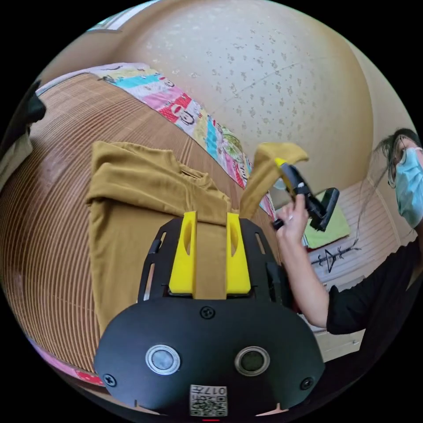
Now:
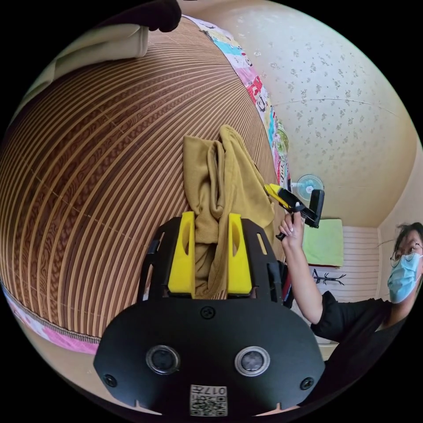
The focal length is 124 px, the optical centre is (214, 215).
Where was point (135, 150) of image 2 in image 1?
[33, 230]
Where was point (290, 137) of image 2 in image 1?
[240, 137]
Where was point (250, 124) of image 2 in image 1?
[162, 144]
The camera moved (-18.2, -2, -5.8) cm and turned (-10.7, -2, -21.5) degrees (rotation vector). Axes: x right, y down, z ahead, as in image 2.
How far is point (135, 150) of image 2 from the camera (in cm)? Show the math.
Match in image 1: (33, 230)
Lens distortion: too large to triangulate
Depth by eye: about 11.1 cm
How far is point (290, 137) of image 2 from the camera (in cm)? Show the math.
Match in image 1: (240, 137)
Lens distortion: too large to triangulate
Depth by eye: about 107.7 cm
